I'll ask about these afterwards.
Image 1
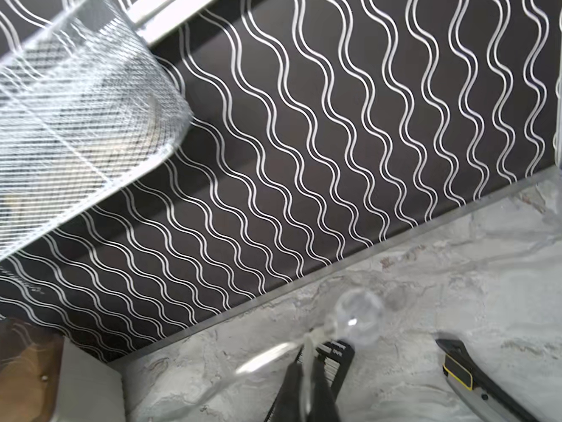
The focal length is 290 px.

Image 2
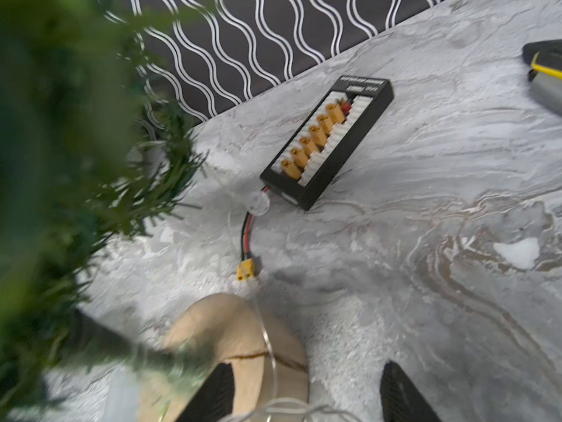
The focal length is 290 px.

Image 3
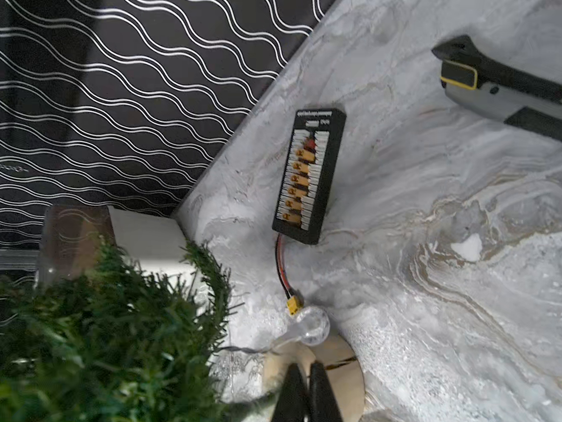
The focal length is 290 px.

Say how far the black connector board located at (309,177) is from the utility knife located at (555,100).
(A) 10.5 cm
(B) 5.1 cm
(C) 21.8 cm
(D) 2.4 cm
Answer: C
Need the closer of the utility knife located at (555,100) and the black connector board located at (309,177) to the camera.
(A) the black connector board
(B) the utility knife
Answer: B
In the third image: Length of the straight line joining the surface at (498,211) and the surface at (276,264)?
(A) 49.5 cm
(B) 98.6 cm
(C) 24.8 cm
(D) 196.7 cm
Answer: C
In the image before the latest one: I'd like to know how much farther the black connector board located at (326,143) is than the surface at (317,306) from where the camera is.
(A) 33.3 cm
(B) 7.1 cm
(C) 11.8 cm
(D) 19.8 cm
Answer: B
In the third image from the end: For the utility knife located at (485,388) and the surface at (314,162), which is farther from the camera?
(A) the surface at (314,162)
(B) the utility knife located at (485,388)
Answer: A
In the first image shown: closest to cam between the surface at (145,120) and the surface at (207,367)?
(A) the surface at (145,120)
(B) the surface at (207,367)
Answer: A
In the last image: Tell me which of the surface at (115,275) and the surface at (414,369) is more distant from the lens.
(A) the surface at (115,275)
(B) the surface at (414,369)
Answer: B
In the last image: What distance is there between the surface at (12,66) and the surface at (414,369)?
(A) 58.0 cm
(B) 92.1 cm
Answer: A
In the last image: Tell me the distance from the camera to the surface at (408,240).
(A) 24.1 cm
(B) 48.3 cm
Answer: A
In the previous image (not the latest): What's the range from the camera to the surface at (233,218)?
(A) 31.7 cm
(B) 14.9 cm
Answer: A
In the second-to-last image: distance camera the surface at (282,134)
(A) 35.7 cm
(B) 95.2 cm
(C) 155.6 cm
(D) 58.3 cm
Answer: A
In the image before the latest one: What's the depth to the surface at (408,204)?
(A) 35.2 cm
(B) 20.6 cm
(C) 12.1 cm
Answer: B
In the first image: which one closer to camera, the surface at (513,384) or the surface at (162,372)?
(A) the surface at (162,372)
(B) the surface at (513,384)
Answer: B
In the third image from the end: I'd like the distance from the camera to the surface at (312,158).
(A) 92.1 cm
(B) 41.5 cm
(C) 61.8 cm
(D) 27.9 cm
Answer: B
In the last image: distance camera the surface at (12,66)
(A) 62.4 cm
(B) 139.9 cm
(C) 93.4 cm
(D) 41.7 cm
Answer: D
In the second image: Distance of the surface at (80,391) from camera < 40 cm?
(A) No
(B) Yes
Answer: B
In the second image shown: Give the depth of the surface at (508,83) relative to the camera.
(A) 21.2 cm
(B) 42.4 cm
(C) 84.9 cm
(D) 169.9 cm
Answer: A
